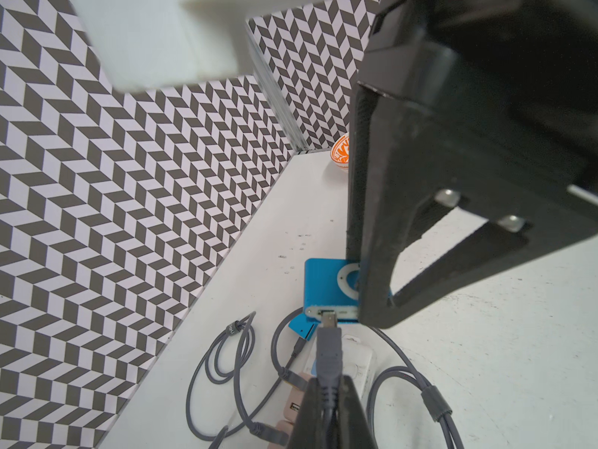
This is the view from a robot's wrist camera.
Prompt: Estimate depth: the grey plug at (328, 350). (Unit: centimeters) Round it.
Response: 9 centimeters.

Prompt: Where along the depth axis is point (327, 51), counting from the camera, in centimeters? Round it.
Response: 53 centimeters.

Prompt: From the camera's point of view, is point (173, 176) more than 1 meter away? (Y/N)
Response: N.

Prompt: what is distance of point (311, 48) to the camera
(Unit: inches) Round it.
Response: 21 inches.

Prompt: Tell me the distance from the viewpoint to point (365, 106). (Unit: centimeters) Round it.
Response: 10 centimeters.

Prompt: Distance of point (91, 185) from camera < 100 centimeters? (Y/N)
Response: Y.

